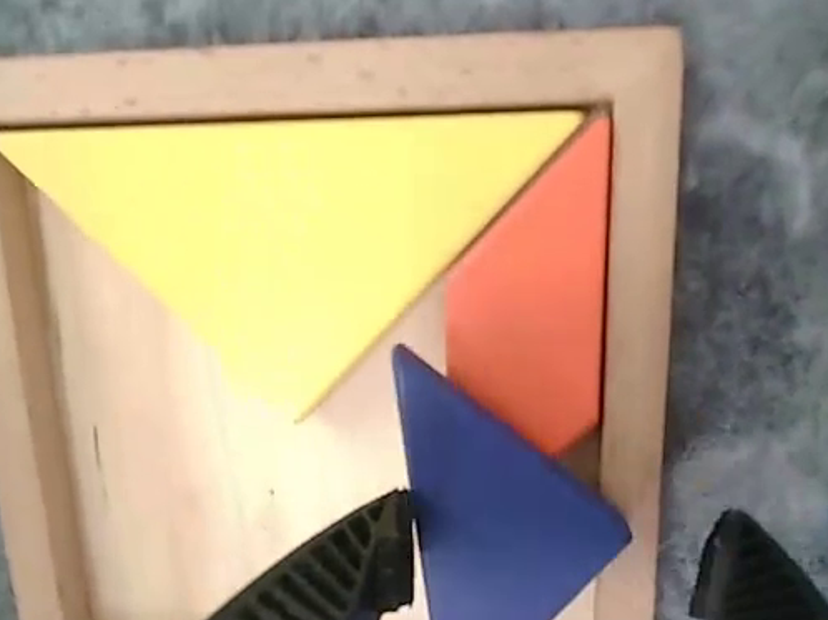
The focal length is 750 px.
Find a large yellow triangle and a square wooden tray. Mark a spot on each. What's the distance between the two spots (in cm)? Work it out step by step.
Large yellow triangle: pixel (286, 216), depth: about 12.2 cm
Square wooden tray: pixel (25, 474), depth: about 13.9 cm
Difference across the image: about 6.8 cm
Depth difference = 13.9 - 12.2 = 1.7 cm
Total distance = sqrt(difference across the image^2 + depth difference^2) = sqrt(6.8^2 + 1.7^2) = 7.0 cm
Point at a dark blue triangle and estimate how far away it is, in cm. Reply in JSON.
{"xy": [496, 524], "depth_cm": 11.9}
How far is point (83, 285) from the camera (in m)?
0.136
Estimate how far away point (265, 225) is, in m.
0.123
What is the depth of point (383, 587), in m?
0.111
